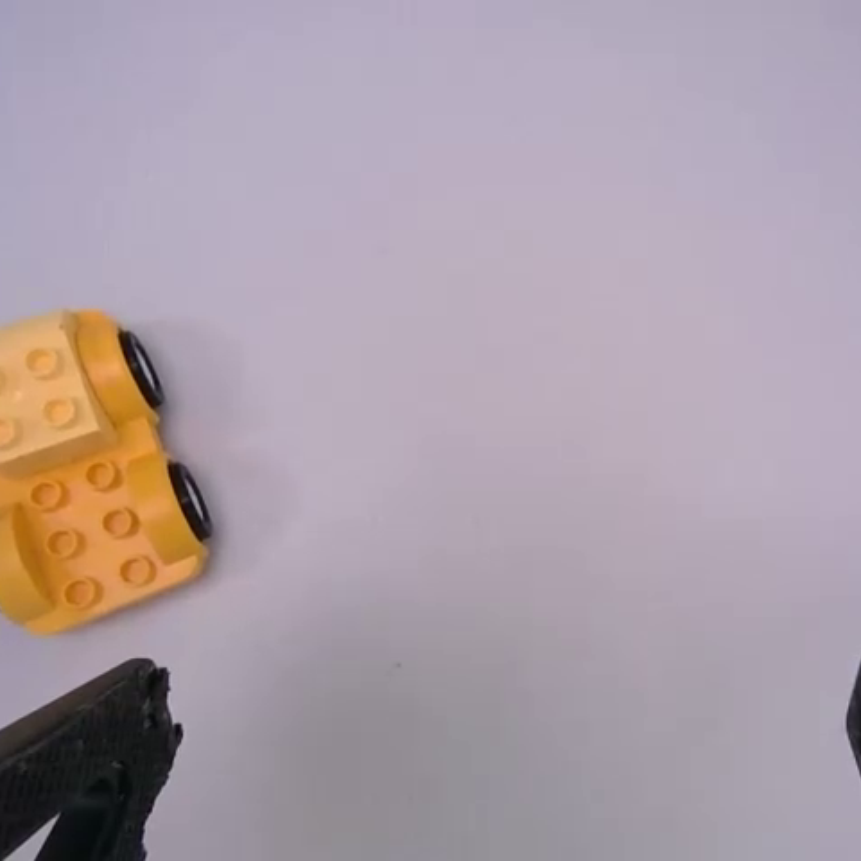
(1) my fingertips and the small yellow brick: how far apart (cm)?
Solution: 17.5 centimetres from the fingertips.
